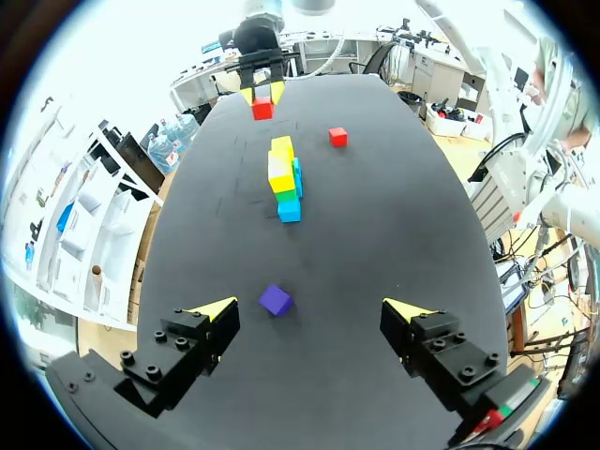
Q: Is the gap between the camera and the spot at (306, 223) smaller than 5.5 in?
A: no
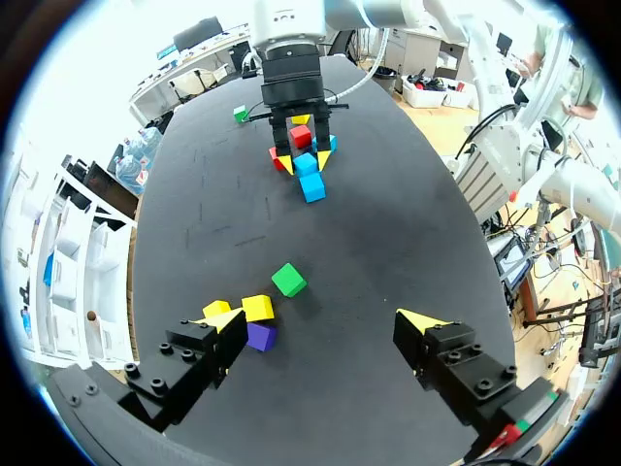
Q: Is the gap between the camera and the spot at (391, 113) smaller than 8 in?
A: no
